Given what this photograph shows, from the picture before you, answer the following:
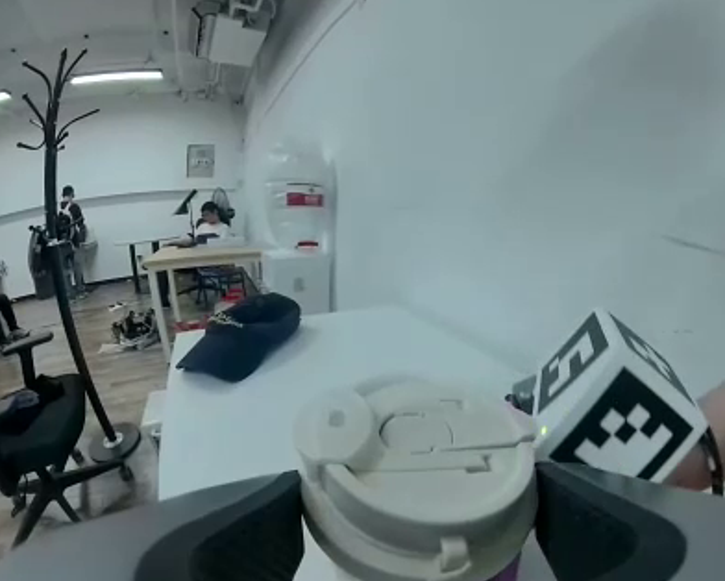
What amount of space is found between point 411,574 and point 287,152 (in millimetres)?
1423

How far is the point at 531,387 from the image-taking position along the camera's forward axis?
146 millimetres

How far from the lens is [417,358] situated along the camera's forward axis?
53.0 cm

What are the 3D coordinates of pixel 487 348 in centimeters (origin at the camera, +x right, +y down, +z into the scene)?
(28.7, 13.0, 58.8)

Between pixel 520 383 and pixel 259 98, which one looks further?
pixel 259 98

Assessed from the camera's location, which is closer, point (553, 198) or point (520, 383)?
point (520, 383)

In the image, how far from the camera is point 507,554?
0.158ft

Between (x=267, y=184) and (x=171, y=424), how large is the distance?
3.900ft

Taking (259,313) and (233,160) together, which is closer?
(259,313)

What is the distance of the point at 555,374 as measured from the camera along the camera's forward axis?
124 mm

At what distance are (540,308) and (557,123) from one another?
14.62 inches

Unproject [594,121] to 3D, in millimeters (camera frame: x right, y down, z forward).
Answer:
(391, -327, 367)

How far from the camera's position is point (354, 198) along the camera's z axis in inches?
45.99

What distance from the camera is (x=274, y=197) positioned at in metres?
1.283

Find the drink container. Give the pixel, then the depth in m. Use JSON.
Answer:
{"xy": [417, 480], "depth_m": 0.059}

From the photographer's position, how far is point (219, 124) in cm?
442.2

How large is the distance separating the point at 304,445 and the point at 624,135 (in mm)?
601

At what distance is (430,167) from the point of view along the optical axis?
29.79 inches
